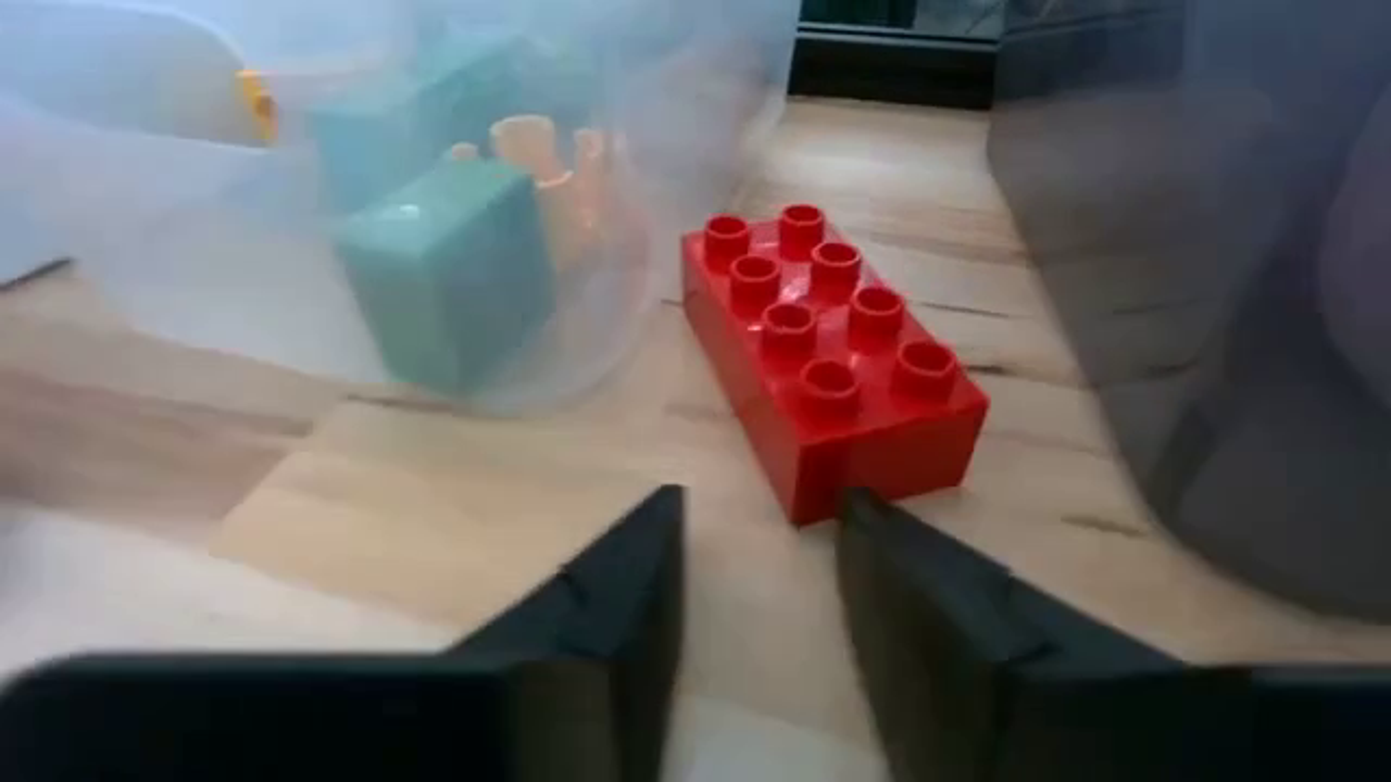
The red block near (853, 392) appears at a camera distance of 9.4 centimeters.
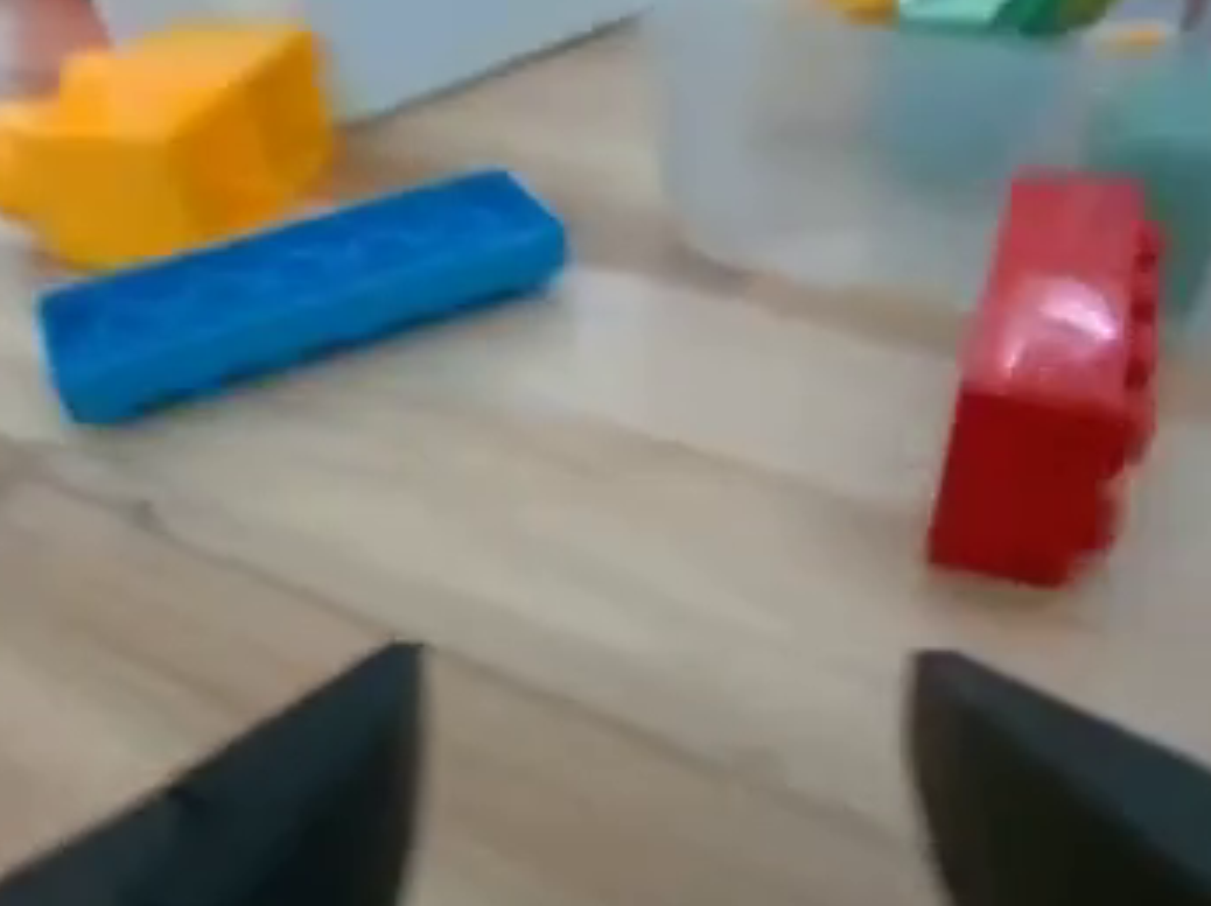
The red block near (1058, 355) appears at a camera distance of 14.9 centimeters.
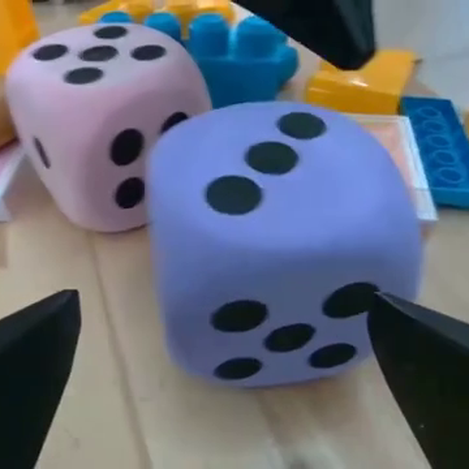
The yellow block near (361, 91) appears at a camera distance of 25.9 centimeters.
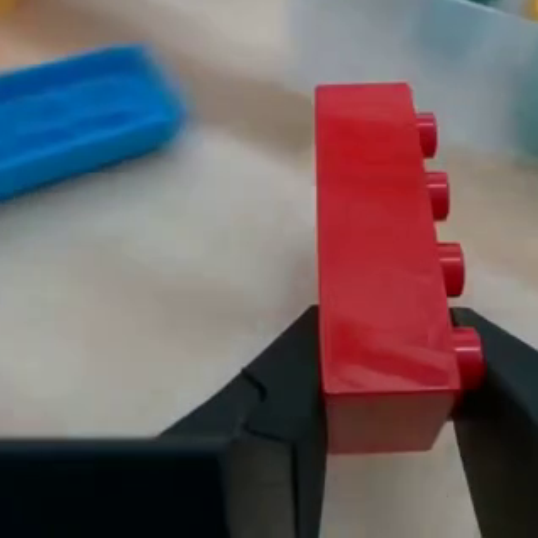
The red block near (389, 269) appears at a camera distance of 8.5 centimeters.
